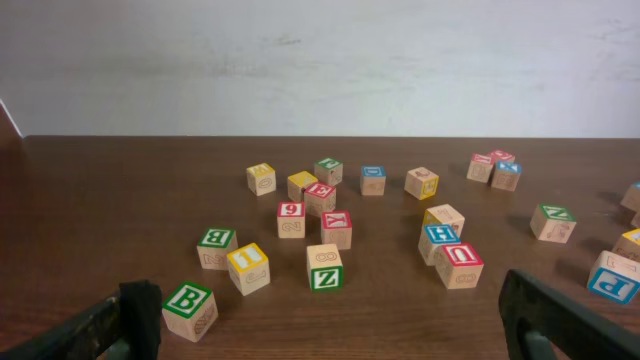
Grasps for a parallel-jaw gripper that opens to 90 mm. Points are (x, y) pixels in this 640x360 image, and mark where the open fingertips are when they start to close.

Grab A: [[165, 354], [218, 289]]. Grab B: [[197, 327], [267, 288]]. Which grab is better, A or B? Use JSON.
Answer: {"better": "A", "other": "finger_hits_object"}

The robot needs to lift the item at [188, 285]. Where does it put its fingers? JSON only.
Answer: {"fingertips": [[162, 331], [228, 303]]}

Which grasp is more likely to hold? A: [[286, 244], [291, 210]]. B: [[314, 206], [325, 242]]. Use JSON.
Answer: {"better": "A", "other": "misses"}

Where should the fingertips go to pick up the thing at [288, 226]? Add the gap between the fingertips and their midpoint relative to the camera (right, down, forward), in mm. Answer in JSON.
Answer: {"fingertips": [[270, 226], [314, 226]], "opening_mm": 51, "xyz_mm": [-32, 53, 379]}

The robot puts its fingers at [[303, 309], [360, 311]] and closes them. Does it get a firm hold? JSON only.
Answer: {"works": false, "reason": "misses"}

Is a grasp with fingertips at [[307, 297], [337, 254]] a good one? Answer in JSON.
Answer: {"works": true}

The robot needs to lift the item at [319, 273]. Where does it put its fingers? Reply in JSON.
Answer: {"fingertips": [[297, 276], [349, 271]]}

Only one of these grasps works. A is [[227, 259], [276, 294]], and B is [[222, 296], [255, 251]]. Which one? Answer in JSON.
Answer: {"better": "B", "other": "blocked"}

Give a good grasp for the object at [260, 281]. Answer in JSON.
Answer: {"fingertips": [[223, 289], [273, 264]]}

